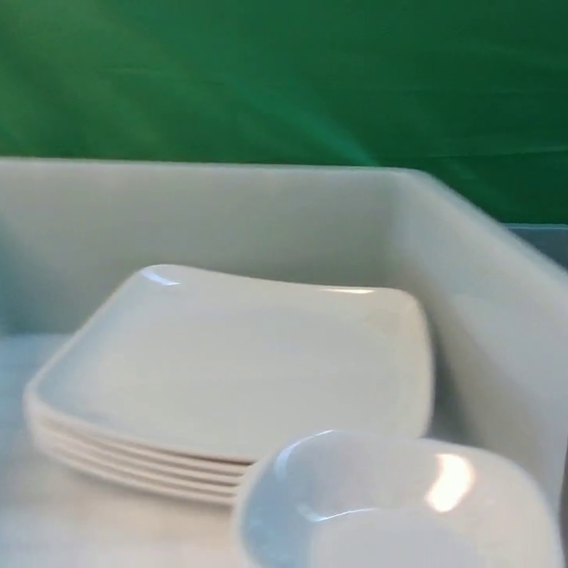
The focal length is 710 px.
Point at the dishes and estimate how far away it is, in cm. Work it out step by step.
Position in the image: (390, 505)
Edges: (241, 499), (546, 499)
Apparent size = 546 - 241 = 305 px
Physical size ~ 12.6 cm
Depth = focal length * physical size / apparent size = 710 * 12.6 / 305 = 29.3 cm
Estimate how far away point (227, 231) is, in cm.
58.6
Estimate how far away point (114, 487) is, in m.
0.411
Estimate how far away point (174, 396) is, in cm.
45.3
